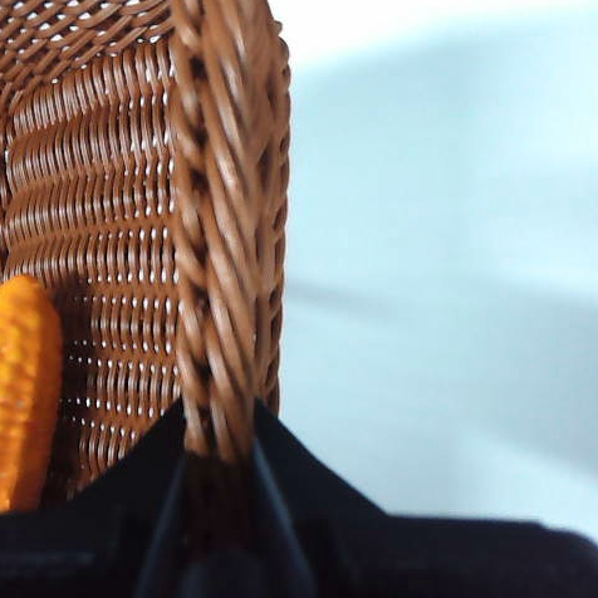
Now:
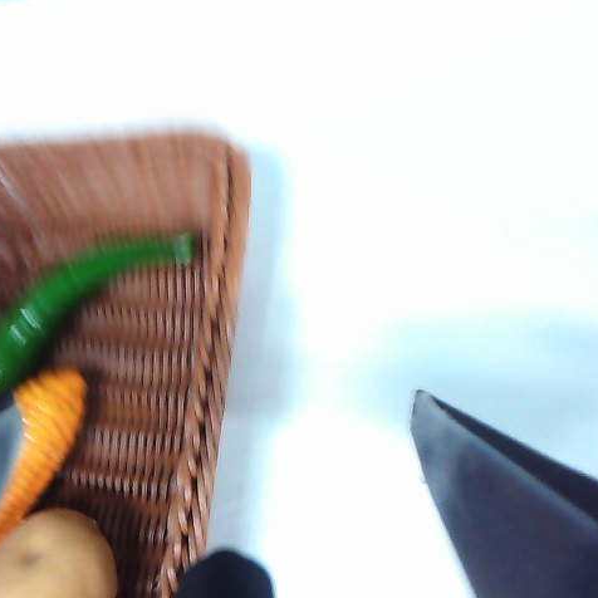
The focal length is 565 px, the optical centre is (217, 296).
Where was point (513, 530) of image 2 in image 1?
on the gripper
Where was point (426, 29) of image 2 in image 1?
out of view
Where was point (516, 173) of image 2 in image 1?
out of view
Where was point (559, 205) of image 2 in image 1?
out of view
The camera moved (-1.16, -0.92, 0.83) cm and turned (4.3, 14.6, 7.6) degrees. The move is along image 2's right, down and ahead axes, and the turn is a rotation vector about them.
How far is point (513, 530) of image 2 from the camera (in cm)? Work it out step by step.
Match in image 1: it moves with the camera, so can't triangulate
Depth by eye ~ 5.8 cm
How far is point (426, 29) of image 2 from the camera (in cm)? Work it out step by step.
Match in image 1: out of view, so can't triangulate
Depth by eye ~ 30.7 cm
